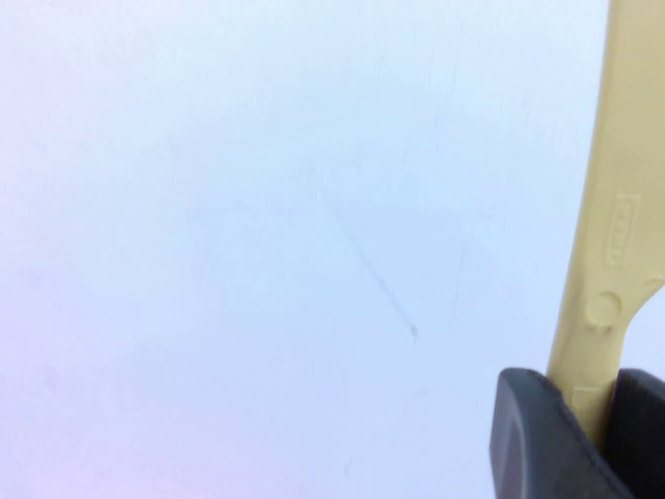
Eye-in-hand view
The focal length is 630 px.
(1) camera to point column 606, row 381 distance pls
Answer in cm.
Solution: Estimated at 11.4 cm.
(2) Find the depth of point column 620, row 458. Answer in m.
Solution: The depth is 0.106 m.
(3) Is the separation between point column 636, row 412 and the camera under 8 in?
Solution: Yes
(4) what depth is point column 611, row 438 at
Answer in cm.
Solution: That's 11.0 cm.
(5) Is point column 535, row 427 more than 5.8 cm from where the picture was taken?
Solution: Yes
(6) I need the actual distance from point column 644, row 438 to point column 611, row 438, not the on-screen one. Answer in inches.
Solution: 0.4 in
